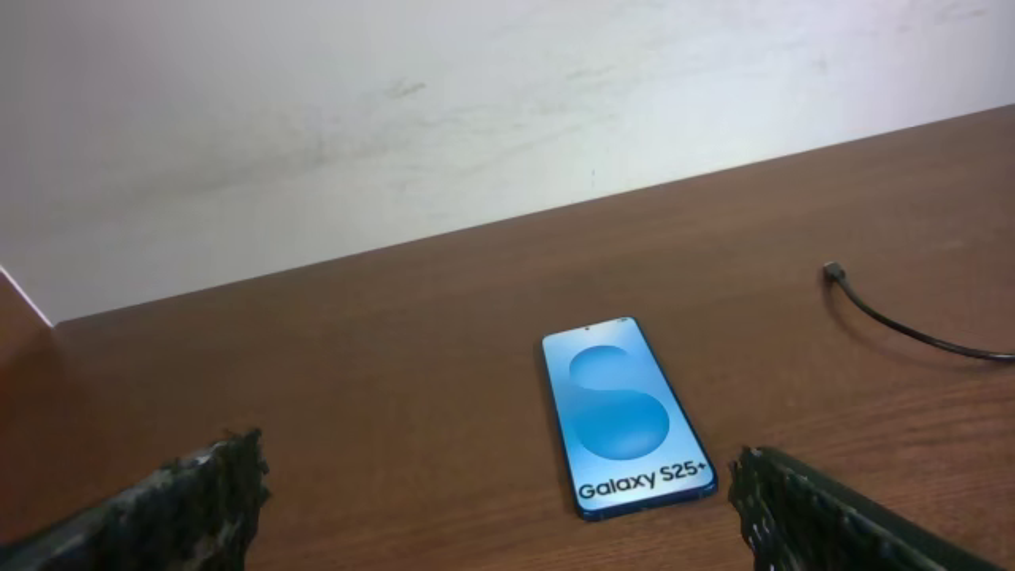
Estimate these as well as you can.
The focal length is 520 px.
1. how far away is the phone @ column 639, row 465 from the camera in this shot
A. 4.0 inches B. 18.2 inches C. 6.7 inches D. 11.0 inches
D
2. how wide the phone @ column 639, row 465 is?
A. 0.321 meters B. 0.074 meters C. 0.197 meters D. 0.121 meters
B
